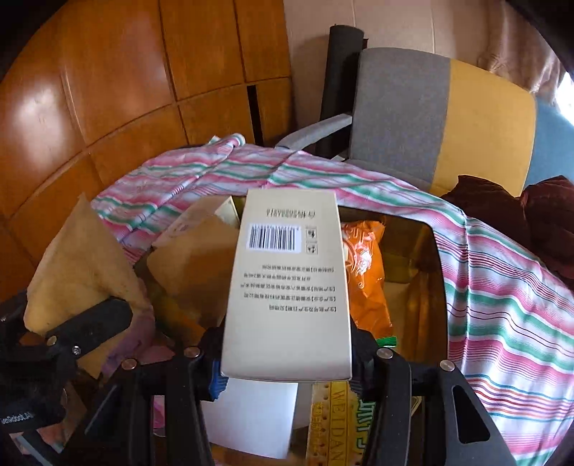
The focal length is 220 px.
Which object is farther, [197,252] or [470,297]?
[470,297]

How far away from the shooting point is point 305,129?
63.3 centimetres

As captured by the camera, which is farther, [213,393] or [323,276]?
[323,276]

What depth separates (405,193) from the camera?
11.92 inches

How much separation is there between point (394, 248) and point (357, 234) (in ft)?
0.250

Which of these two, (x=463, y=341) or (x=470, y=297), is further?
(x=470, y=297)

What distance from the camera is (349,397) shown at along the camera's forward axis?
9.4 centimetres

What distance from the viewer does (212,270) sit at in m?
0.143

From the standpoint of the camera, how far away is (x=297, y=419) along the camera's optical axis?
0.323 feet

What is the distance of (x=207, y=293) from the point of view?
14.0 cm

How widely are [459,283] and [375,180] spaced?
0.216m

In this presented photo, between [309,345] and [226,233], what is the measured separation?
0.368 ft

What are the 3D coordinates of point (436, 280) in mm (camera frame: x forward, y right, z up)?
(149, 122, -23)

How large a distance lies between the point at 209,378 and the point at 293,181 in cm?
33.3

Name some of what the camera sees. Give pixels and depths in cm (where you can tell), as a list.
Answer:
- cracker pack (333, 423): 8.6 cm
- white flat box (251, 415): 9.9 cm
- beige carton (287, 287): 8.9 cm
- yellow wedge (79, 261)
- open box (436, 272): 15.2 cm
- orange snack bag (366, 280): 14.9 cm

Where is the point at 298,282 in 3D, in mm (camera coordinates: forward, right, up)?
(90, 5, -12)

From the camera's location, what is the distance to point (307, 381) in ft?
0.229

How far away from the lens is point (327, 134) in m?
0.674
